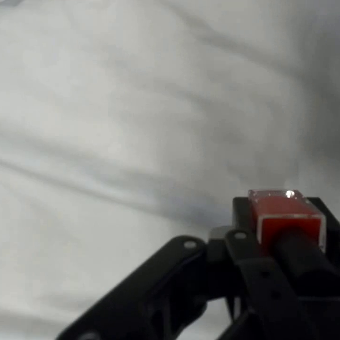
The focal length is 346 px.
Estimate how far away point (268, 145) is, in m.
0.209
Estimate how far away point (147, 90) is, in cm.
20.8
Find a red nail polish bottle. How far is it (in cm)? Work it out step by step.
Position in the image: (282, 205)
Edges: (255, 221), (325, 220)
Apparent size = √((325 − 255)² + (221 − 220)²) = 70 px
True size ≈ 2.8 cm
Distance = focal length × true size / apparent size = 346 × 2.8 / 70 = 13.8 cm
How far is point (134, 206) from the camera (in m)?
0.230
